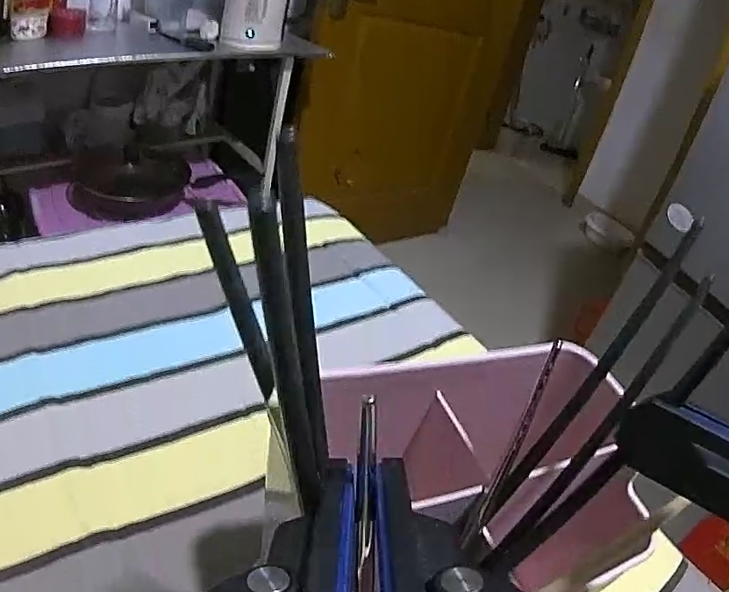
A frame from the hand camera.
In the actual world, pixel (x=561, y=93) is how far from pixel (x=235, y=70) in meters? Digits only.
2.88

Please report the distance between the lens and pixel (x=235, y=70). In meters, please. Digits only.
1.47

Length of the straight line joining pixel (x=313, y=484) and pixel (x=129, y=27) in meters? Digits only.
1.44

